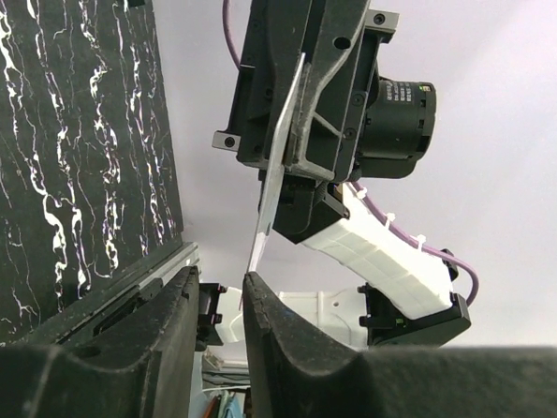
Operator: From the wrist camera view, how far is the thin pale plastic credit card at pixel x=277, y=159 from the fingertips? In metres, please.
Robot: 0.077
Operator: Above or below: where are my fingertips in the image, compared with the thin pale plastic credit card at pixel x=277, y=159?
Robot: below
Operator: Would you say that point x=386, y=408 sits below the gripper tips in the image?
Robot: yes
